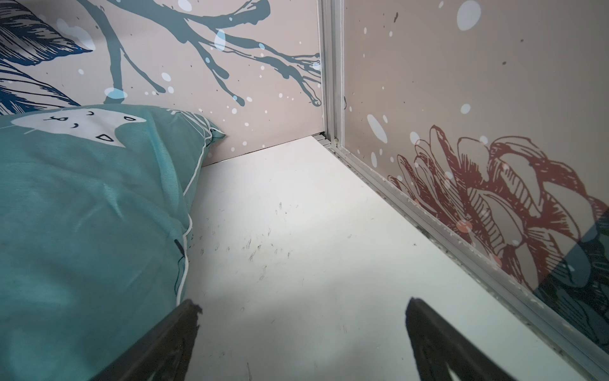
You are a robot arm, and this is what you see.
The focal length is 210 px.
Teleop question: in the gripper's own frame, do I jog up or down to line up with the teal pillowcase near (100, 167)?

up

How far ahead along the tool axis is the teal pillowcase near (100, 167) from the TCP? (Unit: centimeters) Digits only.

9.0

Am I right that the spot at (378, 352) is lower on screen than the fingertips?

yes

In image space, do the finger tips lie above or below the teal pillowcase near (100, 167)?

below

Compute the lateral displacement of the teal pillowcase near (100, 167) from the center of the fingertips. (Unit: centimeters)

left 15.8

